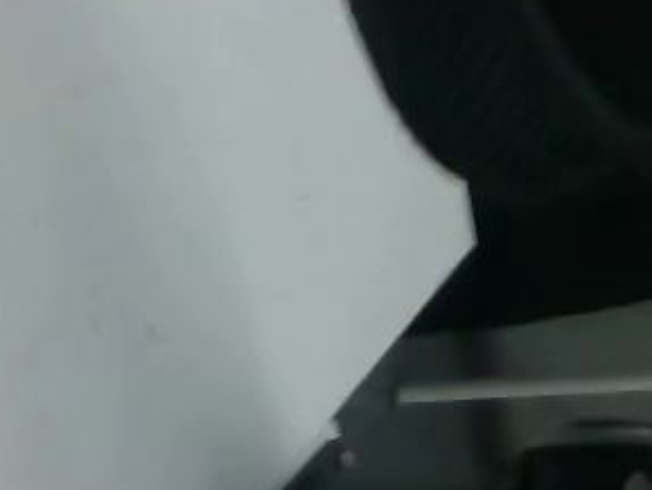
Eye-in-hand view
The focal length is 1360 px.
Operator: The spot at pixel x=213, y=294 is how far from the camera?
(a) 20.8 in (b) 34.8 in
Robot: (a) 20.8 in
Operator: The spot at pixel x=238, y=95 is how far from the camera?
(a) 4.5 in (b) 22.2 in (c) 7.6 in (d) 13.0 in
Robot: (b) 22.2 in
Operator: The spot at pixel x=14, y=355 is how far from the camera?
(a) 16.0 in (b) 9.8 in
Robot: (a) 16.0 in
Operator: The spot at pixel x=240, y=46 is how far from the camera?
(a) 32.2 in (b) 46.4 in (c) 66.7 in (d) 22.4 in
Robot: (d) 22.4 in
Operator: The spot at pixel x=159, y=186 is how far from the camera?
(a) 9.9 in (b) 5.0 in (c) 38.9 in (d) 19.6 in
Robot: (d) 19.6 in
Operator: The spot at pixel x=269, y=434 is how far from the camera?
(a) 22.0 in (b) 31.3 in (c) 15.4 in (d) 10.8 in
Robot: (a) 22.0 in
